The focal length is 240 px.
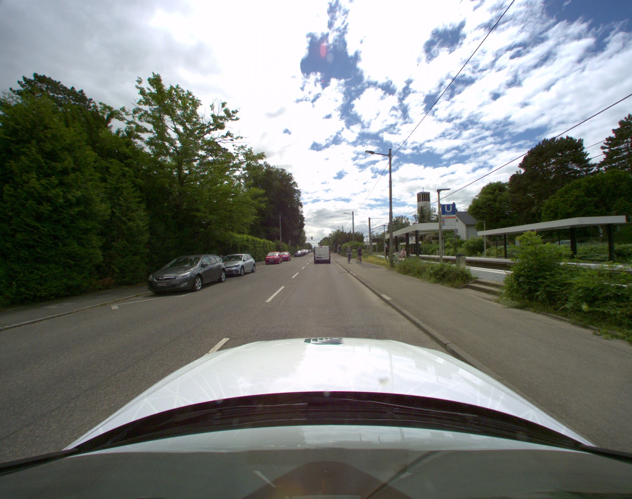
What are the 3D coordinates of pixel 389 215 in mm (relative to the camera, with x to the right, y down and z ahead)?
(5036, -2396, 17347)

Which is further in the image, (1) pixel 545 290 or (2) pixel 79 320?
(2) pixel 79 320

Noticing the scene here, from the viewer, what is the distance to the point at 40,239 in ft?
25.3

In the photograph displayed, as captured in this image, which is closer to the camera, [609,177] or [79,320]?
[79,320]

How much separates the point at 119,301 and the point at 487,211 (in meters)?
51.5

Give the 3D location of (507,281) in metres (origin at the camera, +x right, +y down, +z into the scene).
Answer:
(5.17, 0.91, 6.54)

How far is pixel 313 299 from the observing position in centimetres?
737

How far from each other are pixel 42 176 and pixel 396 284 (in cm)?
1318

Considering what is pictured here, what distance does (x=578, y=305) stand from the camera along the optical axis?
4488 millimetres

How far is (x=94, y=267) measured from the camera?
984 centimetres

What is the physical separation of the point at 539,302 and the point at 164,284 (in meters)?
11.4

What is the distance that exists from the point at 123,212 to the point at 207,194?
4.59 meters

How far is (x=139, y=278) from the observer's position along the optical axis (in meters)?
12.0

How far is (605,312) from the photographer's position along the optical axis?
4.23 meters

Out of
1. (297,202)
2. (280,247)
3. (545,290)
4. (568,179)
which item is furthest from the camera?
(297,202)

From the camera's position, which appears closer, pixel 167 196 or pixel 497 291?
pixel 497 291

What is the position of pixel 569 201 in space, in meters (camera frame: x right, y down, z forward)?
(27.81, -5.14, 26.40)

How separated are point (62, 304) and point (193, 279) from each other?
3827 mm

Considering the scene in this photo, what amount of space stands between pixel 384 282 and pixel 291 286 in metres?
4.05

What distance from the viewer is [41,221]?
7.81 m

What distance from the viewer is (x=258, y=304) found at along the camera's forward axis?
6.99m

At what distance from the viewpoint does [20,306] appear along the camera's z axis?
24.4 feet

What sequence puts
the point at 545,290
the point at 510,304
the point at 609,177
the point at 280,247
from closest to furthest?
the point at 545,290 → the point at 510,304 → the point at 609,177 → the point at 280,247
